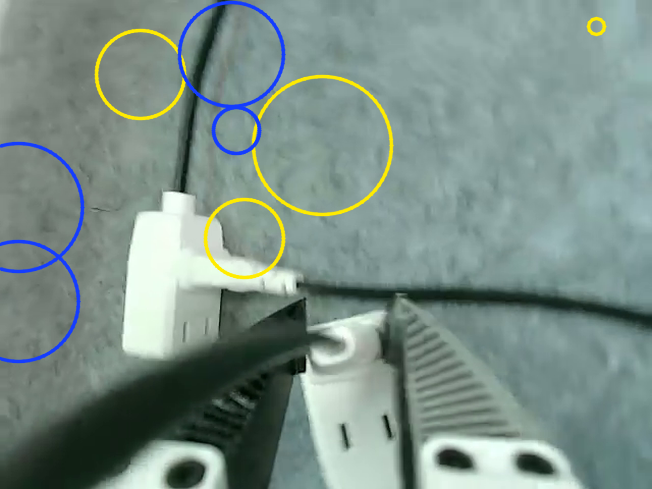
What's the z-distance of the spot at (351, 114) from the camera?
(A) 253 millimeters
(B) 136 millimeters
B

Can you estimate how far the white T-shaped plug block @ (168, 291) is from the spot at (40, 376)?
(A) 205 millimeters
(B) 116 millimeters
B

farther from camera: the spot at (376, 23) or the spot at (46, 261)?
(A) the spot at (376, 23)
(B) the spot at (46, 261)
B

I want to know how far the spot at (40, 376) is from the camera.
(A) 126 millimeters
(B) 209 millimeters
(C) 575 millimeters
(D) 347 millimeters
B

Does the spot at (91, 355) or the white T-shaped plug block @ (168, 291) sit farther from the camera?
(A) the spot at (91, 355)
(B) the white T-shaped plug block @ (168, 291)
A

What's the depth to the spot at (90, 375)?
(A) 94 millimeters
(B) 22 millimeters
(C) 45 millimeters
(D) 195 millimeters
D

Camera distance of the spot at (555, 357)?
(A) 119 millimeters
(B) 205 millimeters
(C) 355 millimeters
A

